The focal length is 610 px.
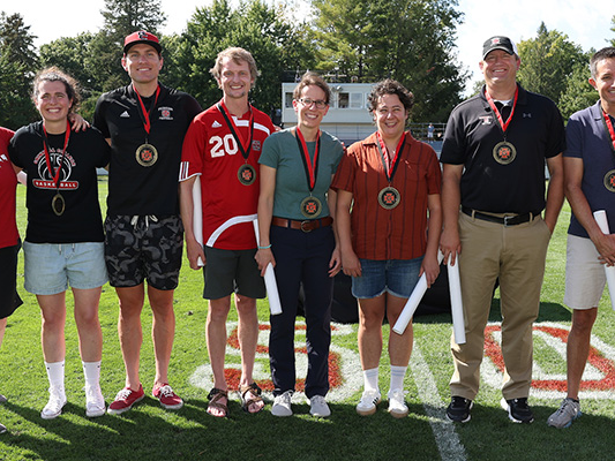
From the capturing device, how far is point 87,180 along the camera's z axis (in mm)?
3822

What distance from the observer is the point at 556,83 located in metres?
59.8

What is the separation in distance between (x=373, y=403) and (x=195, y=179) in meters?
1.84

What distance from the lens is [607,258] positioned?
3528 millimetres

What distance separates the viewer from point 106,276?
3986 millimetres

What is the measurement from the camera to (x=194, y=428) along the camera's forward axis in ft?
12.4

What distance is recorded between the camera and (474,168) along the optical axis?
3.62 meters

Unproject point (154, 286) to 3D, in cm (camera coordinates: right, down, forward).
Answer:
(-99, 36, 396)

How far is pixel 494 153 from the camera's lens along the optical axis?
11.7ft

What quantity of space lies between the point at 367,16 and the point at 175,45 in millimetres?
17106

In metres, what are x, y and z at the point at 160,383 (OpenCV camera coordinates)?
(-1.01, 1.05, 4.23)

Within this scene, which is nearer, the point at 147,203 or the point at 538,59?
the point at 147,203

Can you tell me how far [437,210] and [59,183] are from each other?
2.33m

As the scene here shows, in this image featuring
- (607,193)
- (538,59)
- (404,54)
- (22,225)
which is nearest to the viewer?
(607,193)

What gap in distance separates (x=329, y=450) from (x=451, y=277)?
4.14 ft

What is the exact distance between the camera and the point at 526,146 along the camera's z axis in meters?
3.53

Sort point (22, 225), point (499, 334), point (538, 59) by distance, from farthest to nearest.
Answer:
point (538, 59) > point (22, 225) > point (499, 334)

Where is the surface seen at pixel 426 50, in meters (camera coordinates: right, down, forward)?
(9.88, -15.00, 49.96)

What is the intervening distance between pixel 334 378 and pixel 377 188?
5.44 ft

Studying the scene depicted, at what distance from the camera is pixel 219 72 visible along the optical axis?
390cm

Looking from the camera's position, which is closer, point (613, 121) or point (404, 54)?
point (613, 121)

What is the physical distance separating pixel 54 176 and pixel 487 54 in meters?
2.71

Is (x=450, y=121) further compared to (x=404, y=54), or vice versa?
(x=404, y=54)
